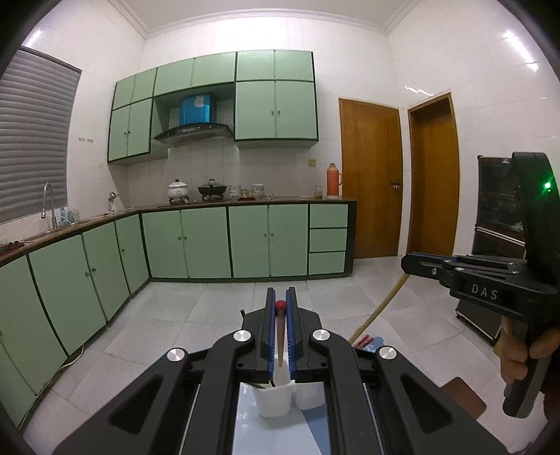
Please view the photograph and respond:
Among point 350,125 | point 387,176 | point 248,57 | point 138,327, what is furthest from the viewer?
point 387,176

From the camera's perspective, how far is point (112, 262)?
1336 mm

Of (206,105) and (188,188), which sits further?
(188,188)

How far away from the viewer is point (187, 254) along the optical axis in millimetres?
1957

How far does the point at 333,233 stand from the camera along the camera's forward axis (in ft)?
6.470

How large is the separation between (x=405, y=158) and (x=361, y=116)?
0.798 metres

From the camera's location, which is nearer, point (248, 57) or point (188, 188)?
point (248, 57)

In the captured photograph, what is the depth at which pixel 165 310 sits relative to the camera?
1.495 meters

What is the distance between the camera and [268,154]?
7.476ft

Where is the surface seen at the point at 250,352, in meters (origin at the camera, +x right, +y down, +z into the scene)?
(-0.011, 0.043, 0.073)

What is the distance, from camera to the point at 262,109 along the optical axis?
1.743 metres

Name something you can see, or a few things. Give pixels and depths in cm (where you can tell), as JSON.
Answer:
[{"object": "red-tipped chopstick", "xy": [280, 322]}, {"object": "white holder", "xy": [277, 399], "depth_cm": 29.2}]

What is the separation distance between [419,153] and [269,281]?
242.6 cm

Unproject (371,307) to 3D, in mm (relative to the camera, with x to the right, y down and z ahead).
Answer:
(732, 556, 1539)

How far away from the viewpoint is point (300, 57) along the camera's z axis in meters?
1.596

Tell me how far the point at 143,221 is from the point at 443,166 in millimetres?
3316

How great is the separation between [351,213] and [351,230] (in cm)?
16.3

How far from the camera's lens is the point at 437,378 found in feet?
2.387
